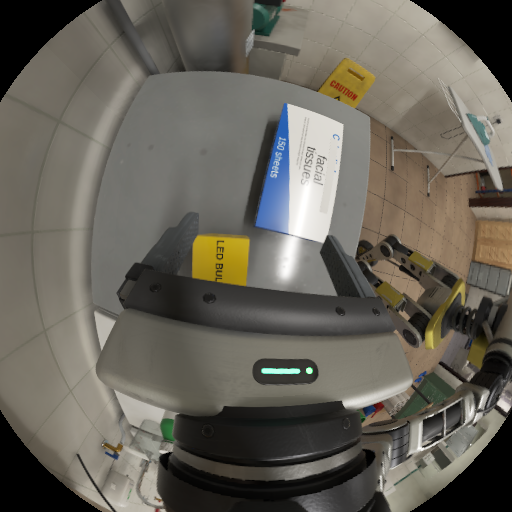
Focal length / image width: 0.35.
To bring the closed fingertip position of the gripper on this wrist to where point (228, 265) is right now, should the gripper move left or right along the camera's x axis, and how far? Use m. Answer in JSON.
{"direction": "left", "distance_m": 0.037}

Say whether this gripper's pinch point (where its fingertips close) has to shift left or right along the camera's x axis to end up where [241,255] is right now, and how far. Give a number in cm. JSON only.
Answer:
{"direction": "left", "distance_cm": 2.2}

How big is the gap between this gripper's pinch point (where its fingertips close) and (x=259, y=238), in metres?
0.159

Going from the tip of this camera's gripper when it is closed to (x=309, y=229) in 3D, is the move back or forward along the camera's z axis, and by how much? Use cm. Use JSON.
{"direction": "forward", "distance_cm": 10.2}

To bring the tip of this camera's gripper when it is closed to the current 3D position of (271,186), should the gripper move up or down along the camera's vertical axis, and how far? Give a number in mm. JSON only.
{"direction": "up", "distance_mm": 78}

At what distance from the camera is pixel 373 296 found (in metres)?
0.093

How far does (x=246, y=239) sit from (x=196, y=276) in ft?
0.232

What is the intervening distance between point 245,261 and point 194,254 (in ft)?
0.189

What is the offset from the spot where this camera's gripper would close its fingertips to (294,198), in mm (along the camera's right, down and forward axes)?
(49, -63, 94)

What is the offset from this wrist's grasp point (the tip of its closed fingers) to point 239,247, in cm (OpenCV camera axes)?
(-2.4, 1.0, 4.4)

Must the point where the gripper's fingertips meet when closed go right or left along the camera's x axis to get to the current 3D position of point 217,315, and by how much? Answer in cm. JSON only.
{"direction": "left", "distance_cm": 1.9}

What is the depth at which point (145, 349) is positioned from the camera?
0.127ft

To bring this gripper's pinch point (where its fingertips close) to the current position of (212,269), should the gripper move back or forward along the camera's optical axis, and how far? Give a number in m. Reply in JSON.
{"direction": "forward", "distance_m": 0.045}

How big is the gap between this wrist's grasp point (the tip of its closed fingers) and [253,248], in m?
0.161

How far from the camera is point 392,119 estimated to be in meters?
0.947

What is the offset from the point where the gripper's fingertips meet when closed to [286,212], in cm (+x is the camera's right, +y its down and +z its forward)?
(3.7, -4.2, 9.6)

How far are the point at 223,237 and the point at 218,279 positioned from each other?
47 millimetres

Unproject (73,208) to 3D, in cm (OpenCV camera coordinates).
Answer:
(-38.3, -10.0, 22.8)

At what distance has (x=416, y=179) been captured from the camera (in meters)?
1.172

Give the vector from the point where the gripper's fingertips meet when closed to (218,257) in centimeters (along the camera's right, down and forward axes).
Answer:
(-4.8, 2.1, 4.4)
